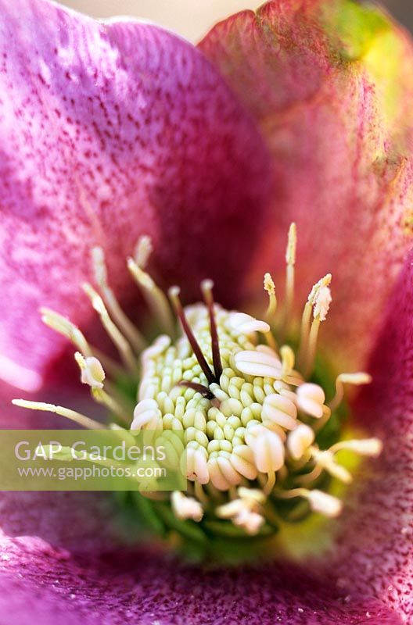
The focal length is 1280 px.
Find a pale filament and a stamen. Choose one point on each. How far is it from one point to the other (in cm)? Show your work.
Pale filament: pixel (114, 302), depth: about 11.6 cm
Stamen: pixel (289, 276), depth: about 11.1 cm
Difference in the image plane: about 1.6 cm
Depth difference = 11.6 - 11.1 = 0.5 cm
Distance = sqrt(difference in the image plane^2 + depth difference^2) = sqrt(1.6^2 + 0.5^2) = 1.7 cm
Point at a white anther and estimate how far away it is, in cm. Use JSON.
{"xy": [360, 447], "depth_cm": 10.2}
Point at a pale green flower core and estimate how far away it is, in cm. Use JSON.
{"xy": [224, 399], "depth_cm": 10.7}
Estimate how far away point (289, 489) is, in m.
0.109
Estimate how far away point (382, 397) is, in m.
0.109
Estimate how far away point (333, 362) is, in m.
0.117
